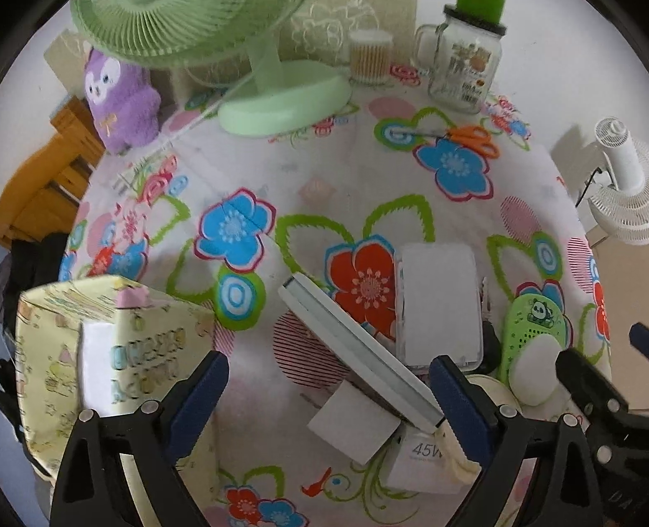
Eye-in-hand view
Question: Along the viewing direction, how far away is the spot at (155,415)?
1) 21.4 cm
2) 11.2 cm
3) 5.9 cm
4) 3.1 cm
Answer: 3)

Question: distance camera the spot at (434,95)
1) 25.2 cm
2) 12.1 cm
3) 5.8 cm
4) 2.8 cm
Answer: 1)

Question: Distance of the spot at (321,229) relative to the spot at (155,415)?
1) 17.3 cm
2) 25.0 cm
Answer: 1)

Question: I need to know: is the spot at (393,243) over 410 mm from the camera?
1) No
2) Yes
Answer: 1)

